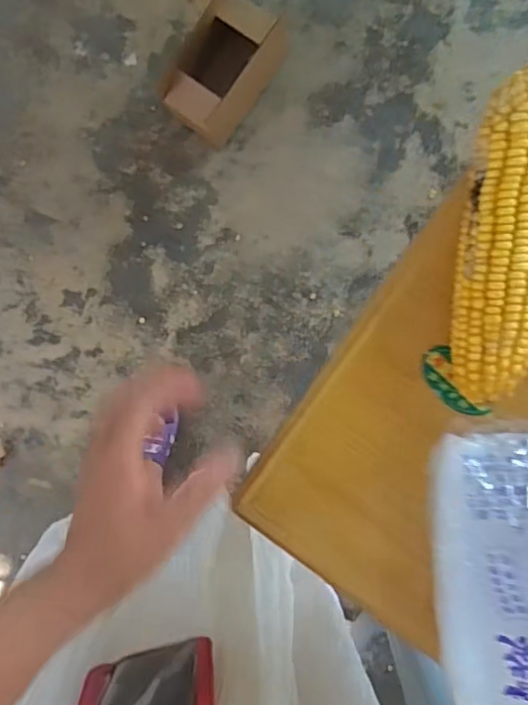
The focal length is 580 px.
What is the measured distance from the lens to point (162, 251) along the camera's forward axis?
3.412 feet

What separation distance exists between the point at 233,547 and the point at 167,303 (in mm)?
507

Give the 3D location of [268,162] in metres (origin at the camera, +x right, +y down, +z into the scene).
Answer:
(0.007, -0.331, 1.020)

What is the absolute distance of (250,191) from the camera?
1.025 m

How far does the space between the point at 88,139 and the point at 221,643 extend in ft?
2.844

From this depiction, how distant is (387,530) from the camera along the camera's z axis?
1.155 feet

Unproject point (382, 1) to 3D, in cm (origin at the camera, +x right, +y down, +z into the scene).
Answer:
(19.5, -58.1, 98.8)

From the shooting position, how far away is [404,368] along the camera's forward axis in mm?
344

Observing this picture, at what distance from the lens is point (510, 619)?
0.314 metres

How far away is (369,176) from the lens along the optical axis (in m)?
1.009

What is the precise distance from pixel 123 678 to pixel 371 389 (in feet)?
1.137

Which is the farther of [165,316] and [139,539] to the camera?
[165,316]

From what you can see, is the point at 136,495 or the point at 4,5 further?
the point at 4,5

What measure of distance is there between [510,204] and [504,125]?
0.038 metres

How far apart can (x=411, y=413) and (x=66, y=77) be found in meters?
0.970

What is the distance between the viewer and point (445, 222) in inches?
13.22

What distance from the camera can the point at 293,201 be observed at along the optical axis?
1.025 meters

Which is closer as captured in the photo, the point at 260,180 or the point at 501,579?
the point at 501,579

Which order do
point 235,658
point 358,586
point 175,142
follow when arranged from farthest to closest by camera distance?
point 175,142 → point 235,658 → point 358,586

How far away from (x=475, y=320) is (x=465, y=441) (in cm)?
6.8

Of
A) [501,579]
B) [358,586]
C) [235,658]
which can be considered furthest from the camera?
[235,658]

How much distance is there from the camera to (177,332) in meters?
1.048

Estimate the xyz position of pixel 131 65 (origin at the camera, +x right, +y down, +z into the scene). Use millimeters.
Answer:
(-237, -509, 1028)
